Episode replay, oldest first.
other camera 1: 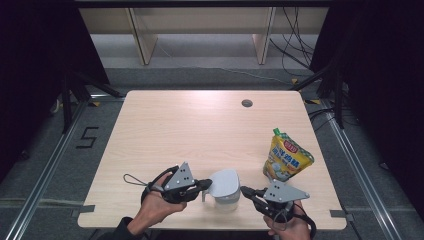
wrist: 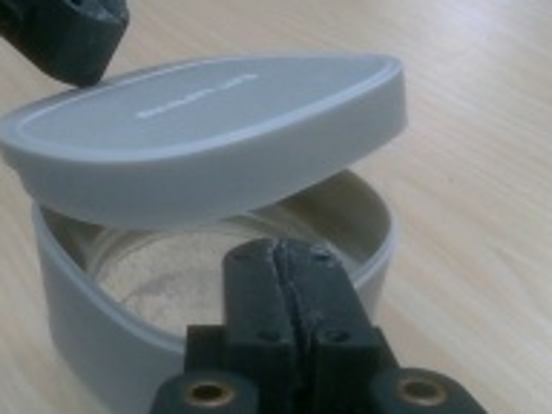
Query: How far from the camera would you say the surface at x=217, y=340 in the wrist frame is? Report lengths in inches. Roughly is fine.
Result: 3 in
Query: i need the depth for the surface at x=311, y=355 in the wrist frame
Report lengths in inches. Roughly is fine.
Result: 3 in
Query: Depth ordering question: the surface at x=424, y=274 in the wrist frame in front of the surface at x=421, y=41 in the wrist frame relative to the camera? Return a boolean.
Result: true
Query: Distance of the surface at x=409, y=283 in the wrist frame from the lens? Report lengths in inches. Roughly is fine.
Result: 11 in
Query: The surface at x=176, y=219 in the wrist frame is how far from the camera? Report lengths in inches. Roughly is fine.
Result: 5 in
